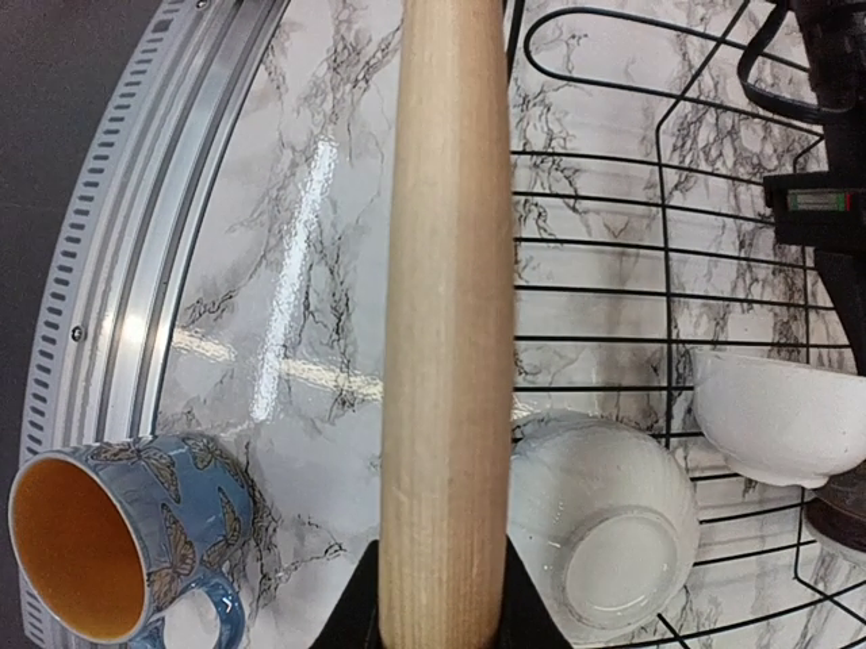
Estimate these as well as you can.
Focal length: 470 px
compared to the blue patterned mug, the white bowl at (786, 422) is more to the right in this shot.
The white bowl at (786, 422) is the target; the vertical direction the blue patterned mug needs to travel in the image is up.
